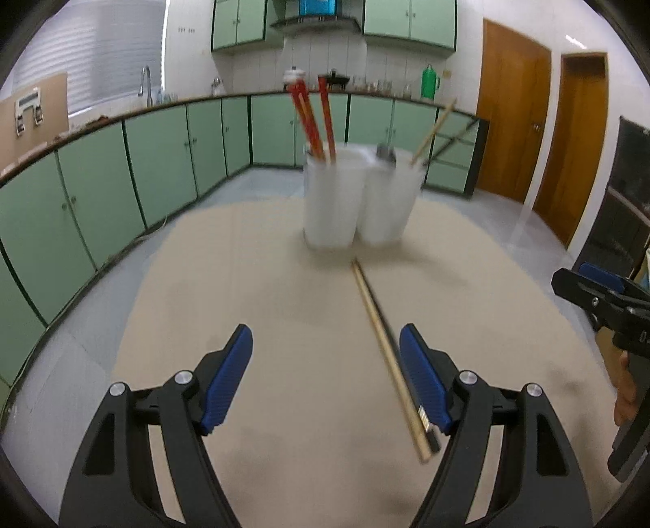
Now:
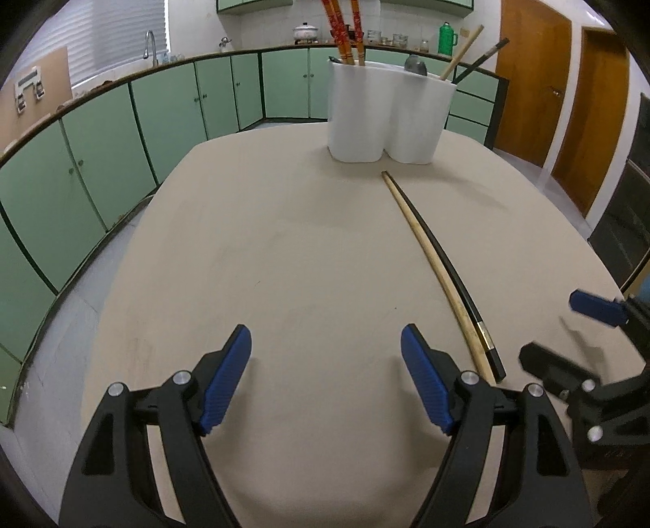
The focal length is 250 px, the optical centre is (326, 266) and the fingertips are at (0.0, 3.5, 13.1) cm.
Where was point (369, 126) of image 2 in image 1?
[341, 216]
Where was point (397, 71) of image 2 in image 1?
[367, 164]
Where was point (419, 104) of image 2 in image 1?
[389, 192]
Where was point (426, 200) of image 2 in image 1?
[391, 289]
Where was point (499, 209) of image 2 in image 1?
[463, 287]
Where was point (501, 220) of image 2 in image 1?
[462, 301]
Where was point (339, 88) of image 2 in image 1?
[313, 182]
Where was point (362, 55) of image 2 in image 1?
[334, 153]
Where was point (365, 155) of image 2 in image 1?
[337, 239]
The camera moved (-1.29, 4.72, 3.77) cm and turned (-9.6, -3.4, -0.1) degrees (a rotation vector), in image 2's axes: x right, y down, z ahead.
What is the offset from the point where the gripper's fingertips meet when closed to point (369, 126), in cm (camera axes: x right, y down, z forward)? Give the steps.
Match in image 1: (341, 216)
Lens distortion: too large to triangulate
Depth by eye ≈ 24.3 cm
Right of the camera ≈ 4.7 cm
Down from the camera ≈ -15.5 cm
From the fingertips = (right, down, depth) - fingertips = (4.7, -15.5, 24.3) - (0.0, 3.5, 13.1) = (4.7, -19.0, 11.2) cm
Would closing now pinch that exact spot? no
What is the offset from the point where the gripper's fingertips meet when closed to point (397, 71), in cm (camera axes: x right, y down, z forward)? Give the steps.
Match in image 1: (367, 164)
Lens distortion: too large to triangulate
Depth by eye ≈ 18.7 cm
Right of the camera ≈ 7.2 cm
Down from the camera ≈ -19.6 cm
From the fingertips = (right, down, depth) - fingertips = (7.2, -19.6, 18.7) - (0.0, 3.5, 13.1) = (7.2, -23.1, 5.6) cm
Would closing now pinch that exact spot? no
